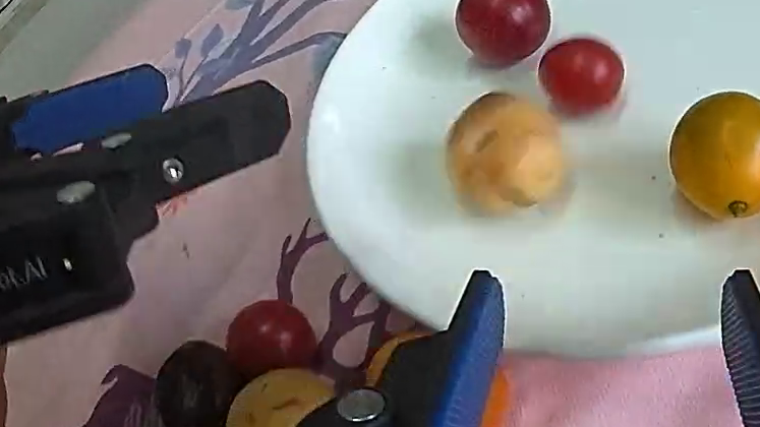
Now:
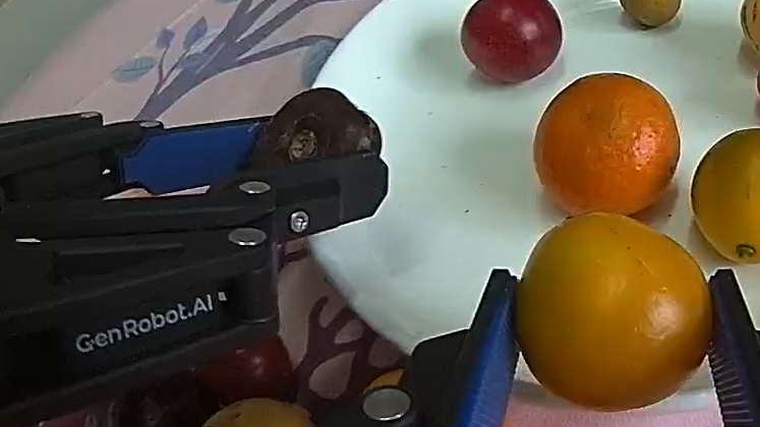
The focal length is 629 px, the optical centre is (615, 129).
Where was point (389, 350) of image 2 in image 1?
[402, 319]
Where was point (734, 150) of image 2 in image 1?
[705, 115]
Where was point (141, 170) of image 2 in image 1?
moved
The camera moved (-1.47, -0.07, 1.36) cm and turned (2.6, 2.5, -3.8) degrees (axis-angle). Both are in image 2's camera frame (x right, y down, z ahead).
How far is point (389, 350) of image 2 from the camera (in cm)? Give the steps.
Match in image 1: (402, 319)
Lens distortion: too large to triangulate
Depth: about 17.9 cm
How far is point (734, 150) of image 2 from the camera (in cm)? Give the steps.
Match in image 1: (705, 115)
Lens distortion: small
Without the rotation = (705, 115) rotated by (-2.6, -2.5, 3.8) degrees = (677, 149)
Disparity in x = 677 - 734 = -57 px
Pixels from centre = 677 - 615 = 62 px
Depth = (focal length * move right - pixels from centre * move ahead) / disparity = (629 * (-1.47) - 62 * 1.36) / (-57) = (-924.63 - 84.32) / (-57) = -1008.95 / (-57) = 17.7 cm
